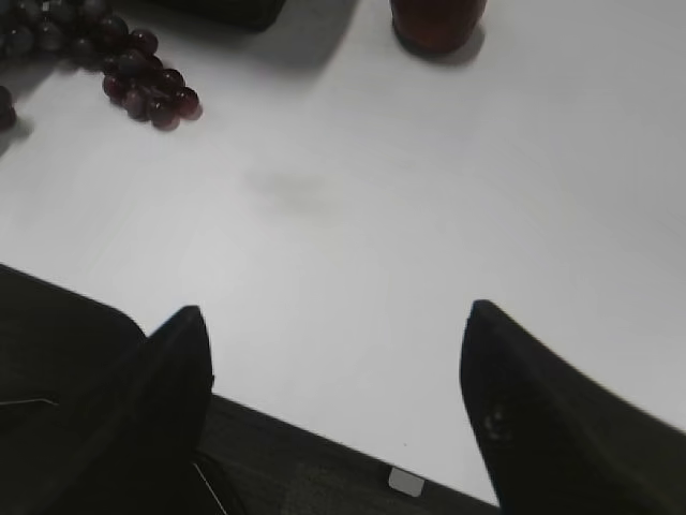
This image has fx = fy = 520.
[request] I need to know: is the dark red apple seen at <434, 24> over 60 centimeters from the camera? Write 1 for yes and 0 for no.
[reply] 0
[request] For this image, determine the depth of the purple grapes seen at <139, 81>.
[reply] It's roughly 32.9 centimeters from the lens.
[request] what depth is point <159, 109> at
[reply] Its depth is about 32.4 centimeters.
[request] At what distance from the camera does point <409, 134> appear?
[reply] Maybe 33.4 centimeters.
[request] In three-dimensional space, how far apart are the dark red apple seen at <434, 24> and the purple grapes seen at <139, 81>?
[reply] Around 18.8 centimeters.
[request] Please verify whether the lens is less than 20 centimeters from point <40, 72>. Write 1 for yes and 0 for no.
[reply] 0
